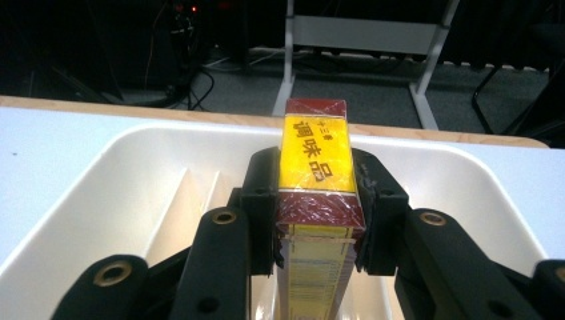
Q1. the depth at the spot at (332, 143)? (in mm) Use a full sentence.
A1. The z-distance from the camera to the spot at (332, 143) is 96 millimetres.

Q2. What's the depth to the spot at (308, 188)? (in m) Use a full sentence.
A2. The spot at (308, 188) sits 0.083 metres from the camera.

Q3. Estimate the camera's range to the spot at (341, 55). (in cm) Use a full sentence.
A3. The spot at (341, 55) is at a depth of 208.1 centimetres.

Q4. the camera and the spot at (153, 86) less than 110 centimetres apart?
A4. No

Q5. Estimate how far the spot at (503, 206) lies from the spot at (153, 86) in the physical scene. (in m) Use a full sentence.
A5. Measured in 3D, the distance from the spot at (153, 86) to the spot at (503, 206) is 1.631 metres.

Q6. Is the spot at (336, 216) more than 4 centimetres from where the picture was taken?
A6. Yes

